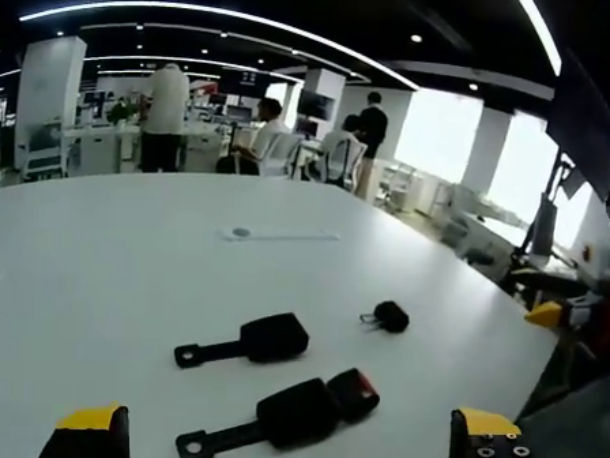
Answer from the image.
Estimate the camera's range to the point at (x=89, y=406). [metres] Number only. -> 0.174
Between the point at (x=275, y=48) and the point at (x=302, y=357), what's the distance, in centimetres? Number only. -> 635.7
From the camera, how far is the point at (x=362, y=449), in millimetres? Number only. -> 217
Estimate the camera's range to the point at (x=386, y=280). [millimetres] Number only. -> 568
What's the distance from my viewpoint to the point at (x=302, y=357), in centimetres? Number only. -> 32.0
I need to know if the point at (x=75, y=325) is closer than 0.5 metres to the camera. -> yes
